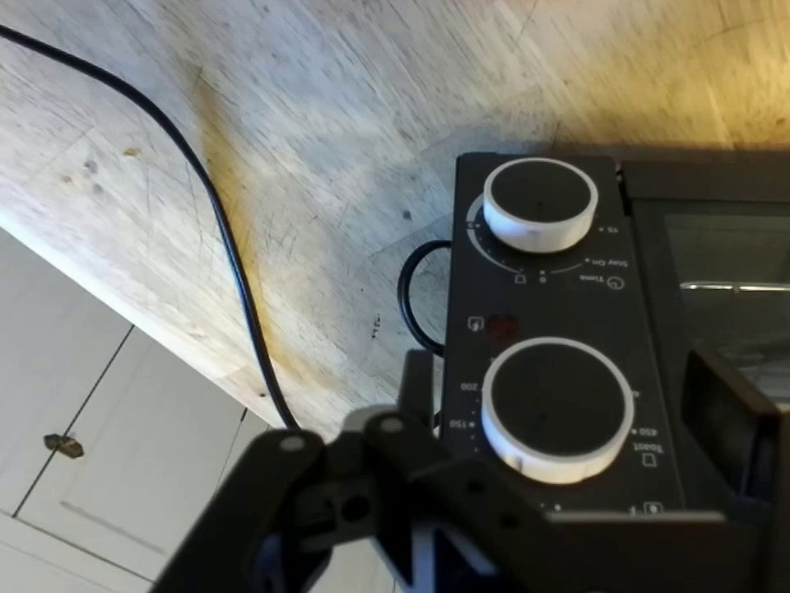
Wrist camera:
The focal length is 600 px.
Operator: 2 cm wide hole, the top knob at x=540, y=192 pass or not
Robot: No.
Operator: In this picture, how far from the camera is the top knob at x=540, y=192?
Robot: The camera is separated from the top knob at x=540, y=192 by 22.4 cm.
